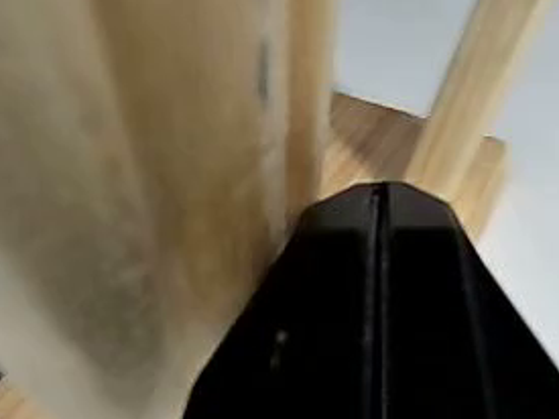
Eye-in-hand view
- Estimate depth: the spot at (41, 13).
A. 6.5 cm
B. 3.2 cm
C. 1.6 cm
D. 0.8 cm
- A.
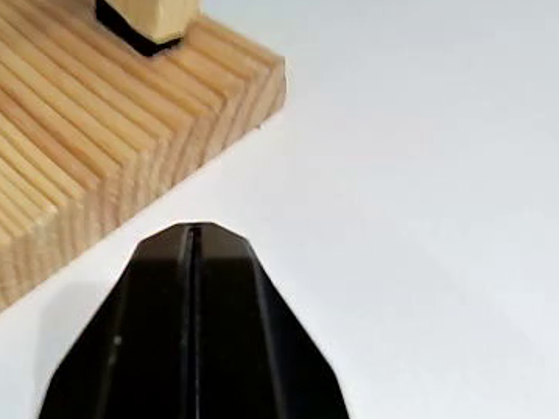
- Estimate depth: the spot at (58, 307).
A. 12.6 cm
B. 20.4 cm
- A.
